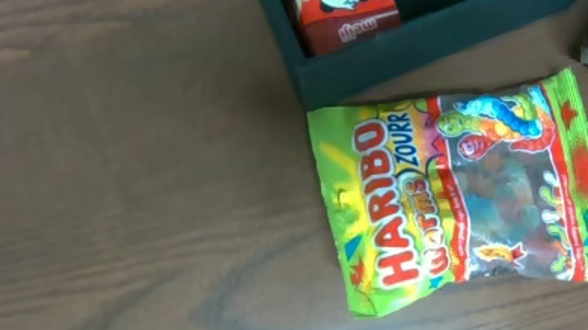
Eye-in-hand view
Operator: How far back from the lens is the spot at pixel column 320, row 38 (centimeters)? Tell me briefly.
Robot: Looks like 29.6 cm.
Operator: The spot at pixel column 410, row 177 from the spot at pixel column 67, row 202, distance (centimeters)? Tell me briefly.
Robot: My estimate is 23.5 cm.
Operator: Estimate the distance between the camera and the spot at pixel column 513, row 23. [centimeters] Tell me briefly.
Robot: Maybe 33.0 cm.
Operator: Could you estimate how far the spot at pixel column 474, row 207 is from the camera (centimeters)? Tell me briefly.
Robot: About 28.8 cm from the camera.
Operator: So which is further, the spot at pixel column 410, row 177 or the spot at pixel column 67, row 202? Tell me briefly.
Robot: It's the spot at pixel column 67, row 202.
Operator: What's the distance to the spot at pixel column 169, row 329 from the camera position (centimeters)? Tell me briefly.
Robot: Roughly 32.5 cm from the viewpoint.
